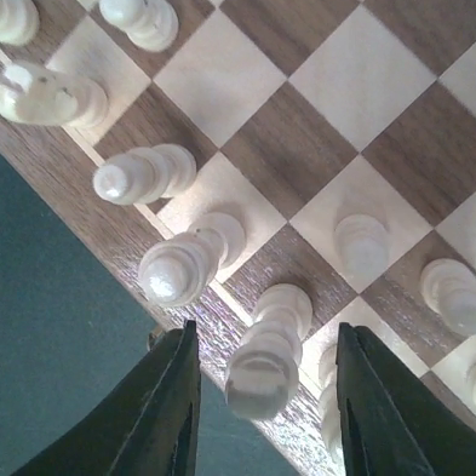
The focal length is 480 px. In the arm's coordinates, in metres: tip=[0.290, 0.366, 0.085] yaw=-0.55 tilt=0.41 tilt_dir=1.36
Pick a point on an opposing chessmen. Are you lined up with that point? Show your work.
Opposing chessmen: at (7, 15)
Where the gripper would land: (278, 322)
Gap right in the picture ≈ -0.084 m
Gap up in the picture ≈ 0.082 m
Picture right, in the arm's axes = (cos(yaw), sin(yaw)) = (cos(-0.55), sin(-0.55)) = (0.853, -0.523)
Picture up, in the arm's axes = (-sin(yaw), cos(yaw)) = (0.523, 0.853)
Move = gap right · picture right + gap up · picture up = -0.084 · (0.853, -0.523) + 0.082 · (0.523, 0.853) = (-0.029, 0.114) m
Target = tip + move = (0.290, 0.366) + (-0.029, 0.114) = (0.261, 0.480) m
Distance to move = √((-0.029)² + 0.114²) = 0.118 m
Lined up (within 0.02 m)? 0.118 ≥ 0.02, so no
